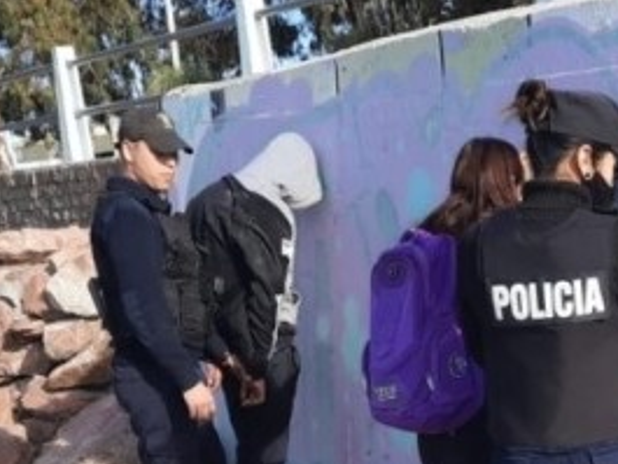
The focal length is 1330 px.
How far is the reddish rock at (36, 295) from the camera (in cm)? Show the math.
Edge pixels: (35, 267), (37, 318)
True span: about 28.8 cm
Span in the image = sqrt((37 - 35)^2 + (318 - 267)^2) = 51 px
Depth = focal length * true span / span in the image = 1330 * 28.8 / 51 = 751.1 cm
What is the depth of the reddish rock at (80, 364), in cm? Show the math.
Edge pixels: (45, 387), (111, 340)
True span: about 41.6 cm
Span in the image = sqrt((111 - 45)^2 + (387 - 340)^2) = 81 px
Depth = focal length * true span / span in the image = 1330 * 41.6 / 81 = 683.1 cm
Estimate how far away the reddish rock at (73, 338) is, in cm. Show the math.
Edge pixels: (43, 350), (100, 322)
True span: about 34.3 cm
Span in the image = sqrt((100 - 43)^2 + (350 - 322)^2) = 64 px
Depth = focal length * true span / span in the image = 1330 * 34.3 / 64 = 712.8 cm
